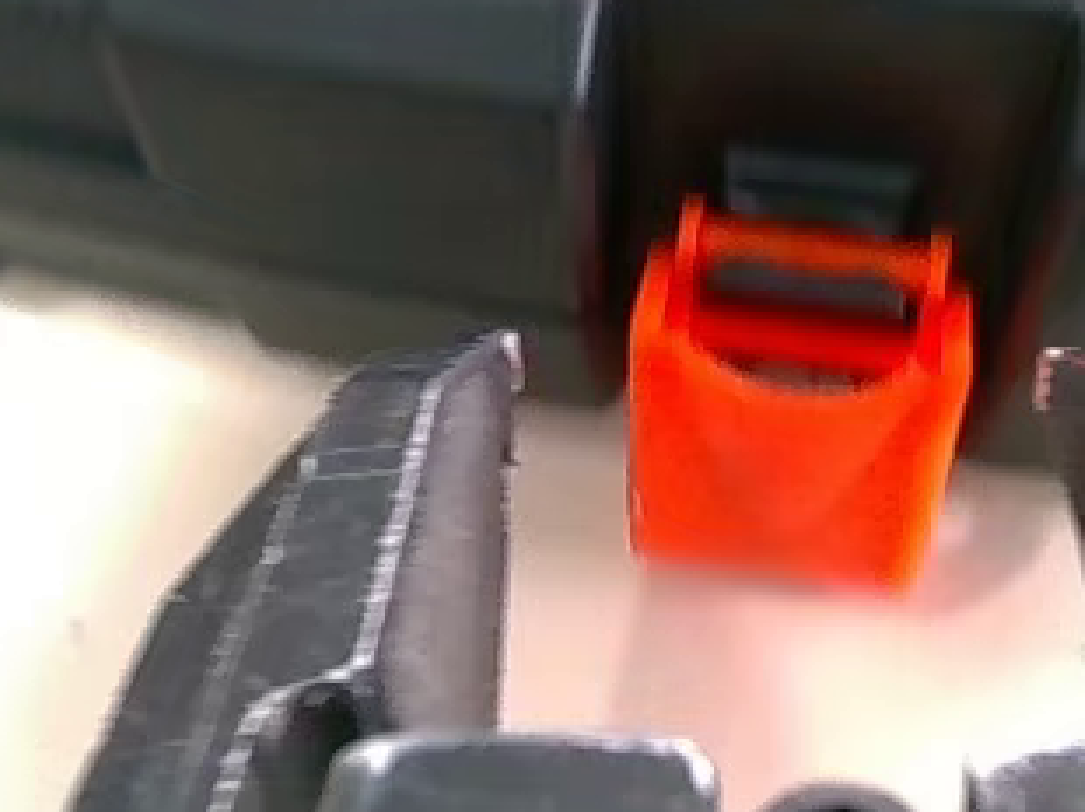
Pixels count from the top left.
> Considering the gripper fingers open to 5 centimetres, is the orange latch too wide to fit between them?
No
> left or right: which way should the orange latch move to be centred horizontally in the shot?
Left
